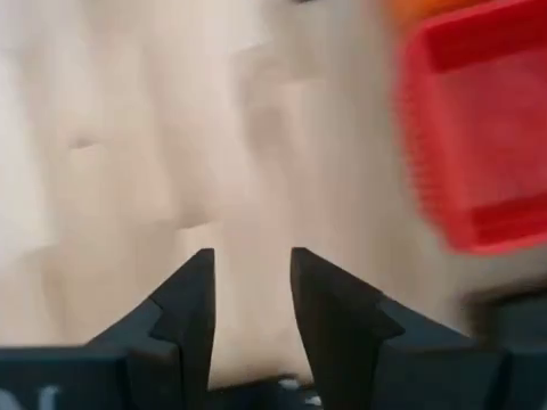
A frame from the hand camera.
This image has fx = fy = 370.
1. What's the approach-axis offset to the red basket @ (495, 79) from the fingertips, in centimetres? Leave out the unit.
29.9
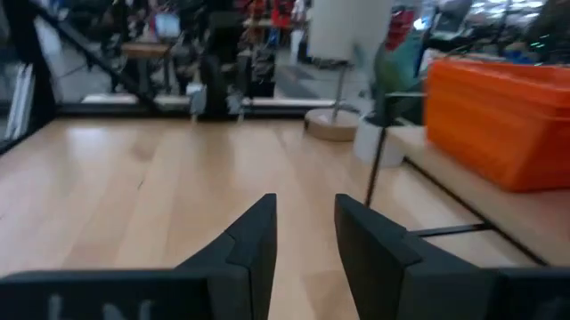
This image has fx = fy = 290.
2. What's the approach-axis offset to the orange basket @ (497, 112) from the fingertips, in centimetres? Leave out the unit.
9.3
